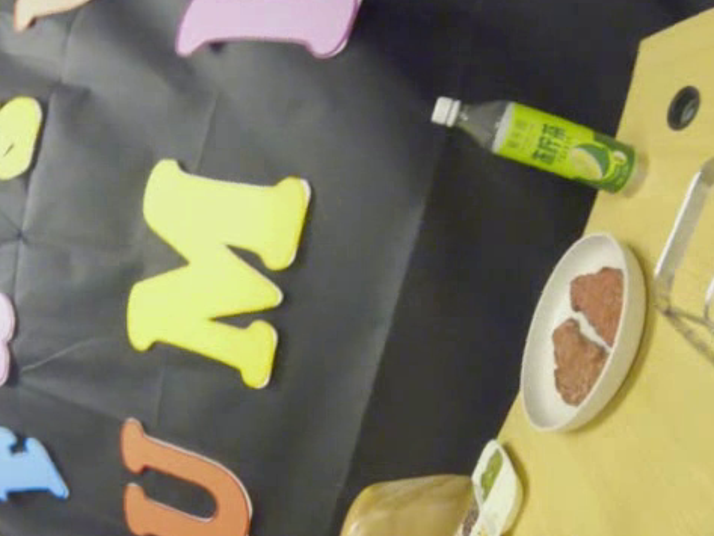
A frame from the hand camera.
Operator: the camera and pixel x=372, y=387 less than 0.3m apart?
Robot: No
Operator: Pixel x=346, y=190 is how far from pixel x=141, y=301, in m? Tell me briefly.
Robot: Pixel x=346, y=190 lies at a distance from pixel x=141, y=301 of about 0.397m.
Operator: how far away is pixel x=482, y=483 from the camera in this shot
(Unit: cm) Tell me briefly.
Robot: The camera is separated from pixel x=482, y=483 by 54.6cm.
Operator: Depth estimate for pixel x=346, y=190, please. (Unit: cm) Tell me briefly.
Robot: In camera coordinates, pixel x=346, y=190 has a depth of 69.4cm.
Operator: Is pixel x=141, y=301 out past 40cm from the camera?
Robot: Yes
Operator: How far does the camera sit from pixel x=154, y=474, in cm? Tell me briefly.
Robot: The camera is separated from pixel x=154, y=474 by 79.0cm.
